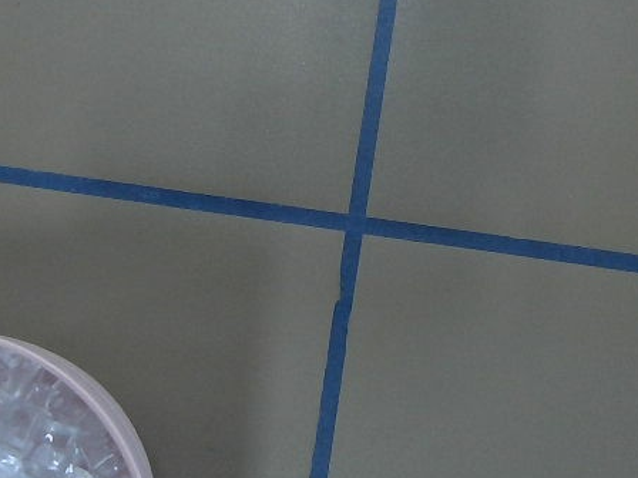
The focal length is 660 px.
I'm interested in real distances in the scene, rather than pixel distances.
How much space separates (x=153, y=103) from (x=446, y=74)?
0.567 feet

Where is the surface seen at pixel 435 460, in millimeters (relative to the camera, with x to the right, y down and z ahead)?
(65, 125, 378)

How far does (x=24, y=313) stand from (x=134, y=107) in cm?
13.7

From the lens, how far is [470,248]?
0.38 m

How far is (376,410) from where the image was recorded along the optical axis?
37.9 centimetres

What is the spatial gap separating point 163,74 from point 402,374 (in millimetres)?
224

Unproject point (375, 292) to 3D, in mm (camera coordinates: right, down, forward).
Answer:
(32, 31, 380)

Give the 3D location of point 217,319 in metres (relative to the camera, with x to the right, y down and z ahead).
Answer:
(-0.059, 0.046, 0.380)

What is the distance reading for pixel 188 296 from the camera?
381 millimetres

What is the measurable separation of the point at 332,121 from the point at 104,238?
15.0cm

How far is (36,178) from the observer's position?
38.3 cm

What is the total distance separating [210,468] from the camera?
37.8 centimetres

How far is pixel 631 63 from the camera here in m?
0.38

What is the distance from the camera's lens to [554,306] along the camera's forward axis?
380mm

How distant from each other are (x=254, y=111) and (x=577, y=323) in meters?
0.22

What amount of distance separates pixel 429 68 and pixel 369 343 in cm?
16.3

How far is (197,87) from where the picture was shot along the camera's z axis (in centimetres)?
38.4

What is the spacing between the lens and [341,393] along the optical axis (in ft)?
1.24
